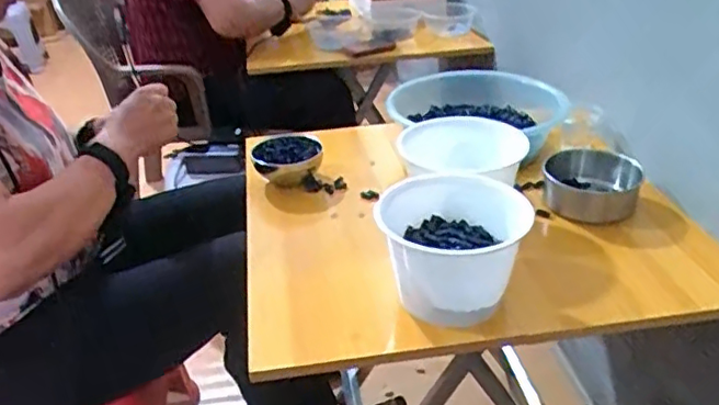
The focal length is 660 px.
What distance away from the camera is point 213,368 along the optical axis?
56.45 inches

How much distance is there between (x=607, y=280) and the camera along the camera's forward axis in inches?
33.40

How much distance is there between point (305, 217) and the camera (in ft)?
3.398

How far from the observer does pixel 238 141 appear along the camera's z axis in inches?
67.60

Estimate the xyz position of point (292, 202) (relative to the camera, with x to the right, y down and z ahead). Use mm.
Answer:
(-108, 0, 1056)

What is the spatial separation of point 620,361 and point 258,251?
684 millimetres

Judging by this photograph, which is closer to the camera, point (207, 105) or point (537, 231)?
point (537, 231)

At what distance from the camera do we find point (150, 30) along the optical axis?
99.85 inches

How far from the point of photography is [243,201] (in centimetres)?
112.5

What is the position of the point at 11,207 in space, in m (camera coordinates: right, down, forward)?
(-0.382, 0.006, 0.718)

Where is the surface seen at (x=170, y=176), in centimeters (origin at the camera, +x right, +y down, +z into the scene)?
(-53.6, -7.5, 186.1)

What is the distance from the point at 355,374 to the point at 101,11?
5.618 feet

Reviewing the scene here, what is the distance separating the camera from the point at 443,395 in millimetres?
1044

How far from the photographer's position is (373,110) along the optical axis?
207.0 centimetres

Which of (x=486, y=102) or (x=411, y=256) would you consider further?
(x=486, y=102)

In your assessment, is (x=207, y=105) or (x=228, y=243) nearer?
(x=228, y=243)

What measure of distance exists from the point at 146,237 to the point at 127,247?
40mm

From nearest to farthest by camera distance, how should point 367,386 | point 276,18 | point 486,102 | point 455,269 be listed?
1. point 455,269
2. point 486,102
3. point 367,386
4. point 276,18

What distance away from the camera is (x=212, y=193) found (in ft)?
3.698

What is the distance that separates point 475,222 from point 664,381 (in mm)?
519

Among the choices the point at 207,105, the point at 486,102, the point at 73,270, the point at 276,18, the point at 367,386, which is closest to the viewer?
the point at 73,270

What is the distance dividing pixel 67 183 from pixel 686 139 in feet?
2.762

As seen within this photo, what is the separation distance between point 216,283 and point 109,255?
168 millimetres
